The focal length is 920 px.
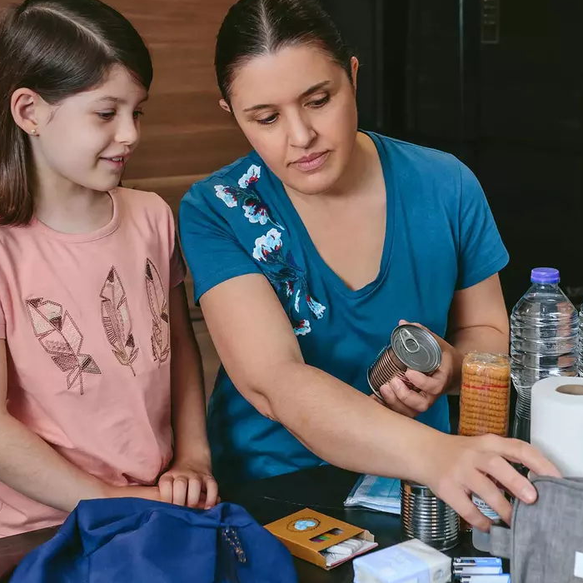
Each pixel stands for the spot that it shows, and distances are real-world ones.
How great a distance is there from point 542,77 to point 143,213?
1.77m

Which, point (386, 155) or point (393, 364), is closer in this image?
point (393, 364)

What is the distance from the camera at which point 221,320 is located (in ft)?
4.21

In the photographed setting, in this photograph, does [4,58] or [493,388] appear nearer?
[493,388]

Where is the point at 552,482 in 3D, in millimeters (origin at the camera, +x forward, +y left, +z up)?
(845, -240, -176)

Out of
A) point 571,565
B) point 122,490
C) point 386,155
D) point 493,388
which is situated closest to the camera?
point 571,565

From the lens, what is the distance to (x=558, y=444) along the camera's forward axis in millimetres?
888

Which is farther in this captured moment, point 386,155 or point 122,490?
point 386,155

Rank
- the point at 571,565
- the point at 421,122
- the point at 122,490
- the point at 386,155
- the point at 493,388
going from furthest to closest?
the point at 421,122 > the point at 386,155 > the point at 122,490 > the point at 493,388 > the point at 571,565

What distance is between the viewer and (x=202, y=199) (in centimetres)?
138

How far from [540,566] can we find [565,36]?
7.70ft

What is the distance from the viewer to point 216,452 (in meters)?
1.46

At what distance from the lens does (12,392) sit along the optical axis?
1.27 m

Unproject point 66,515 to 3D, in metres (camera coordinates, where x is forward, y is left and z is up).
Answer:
(1.26, 0.31, -0.30)

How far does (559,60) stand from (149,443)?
2.06 m

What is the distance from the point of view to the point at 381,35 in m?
2.54

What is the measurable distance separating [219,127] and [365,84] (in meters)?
0.49

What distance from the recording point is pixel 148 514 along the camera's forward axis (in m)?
0.93

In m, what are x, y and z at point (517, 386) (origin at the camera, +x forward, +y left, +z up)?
(1.21, -0.30, -0.13)

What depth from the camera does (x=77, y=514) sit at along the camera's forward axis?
3.08ft

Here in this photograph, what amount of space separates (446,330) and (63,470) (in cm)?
66

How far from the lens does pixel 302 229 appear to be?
138 cm

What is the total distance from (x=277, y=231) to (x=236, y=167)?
0.45 ft
